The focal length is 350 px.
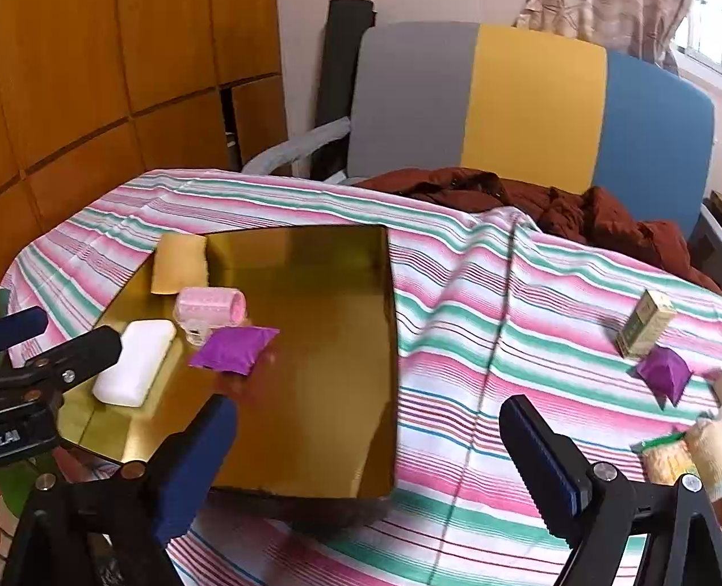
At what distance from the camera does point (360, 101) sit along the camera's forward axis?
99.7 centimetres

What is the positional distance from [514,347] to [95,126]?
1097 millimetres

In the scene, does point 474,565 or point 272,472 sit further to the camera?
point 272,472

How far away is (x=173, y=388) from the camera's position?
0.268 meters

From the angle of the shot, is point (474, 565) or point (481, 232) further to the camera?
point (481, 232)

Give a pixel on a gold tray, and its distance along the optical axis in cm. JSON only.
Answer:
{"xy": [313, 412], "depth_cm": 25.3}

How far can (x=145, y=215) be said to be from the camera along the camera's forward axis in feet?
1.842

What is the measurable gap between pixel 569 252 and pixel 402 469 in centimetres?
36.2

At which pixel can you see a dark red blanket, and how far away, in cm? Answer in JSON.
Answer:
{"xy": [567, 207], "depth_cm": 66.5}

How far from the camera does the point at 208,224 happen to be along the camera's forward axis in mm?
502

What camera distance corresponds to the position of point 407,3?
915 millimetres

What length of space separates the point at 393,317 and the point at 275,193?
0.393m

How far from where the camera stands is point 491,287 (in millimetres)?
354

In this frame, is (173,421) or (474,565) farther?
(173,421)

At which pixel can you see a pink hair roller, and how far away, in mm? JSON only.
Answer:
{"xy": [210, 306], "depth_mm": 306}

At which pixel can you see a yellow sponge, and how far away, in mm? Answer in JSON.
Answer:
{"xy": [178, 264], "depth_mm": 345}

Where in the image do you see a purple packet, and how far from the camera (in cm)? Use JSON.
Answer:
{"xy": [233, 348], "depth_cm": 26.2}

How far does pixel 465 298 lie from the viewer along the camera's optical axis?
1.101 feet

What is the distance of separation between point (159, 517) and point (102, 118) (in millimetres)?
1087

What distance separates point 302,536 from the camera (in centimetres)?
17.7

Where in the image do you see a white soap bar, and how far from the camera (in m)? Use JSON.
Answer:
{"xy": [136, 363], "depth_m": 0.266}

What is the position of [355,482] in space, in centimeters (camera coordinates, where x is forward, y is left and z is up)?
(20.9, 0.4, -12.6)

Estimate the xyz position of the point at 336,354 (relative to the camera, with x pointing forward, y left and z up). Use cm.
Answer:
(29.6, 2.1, -5.3)
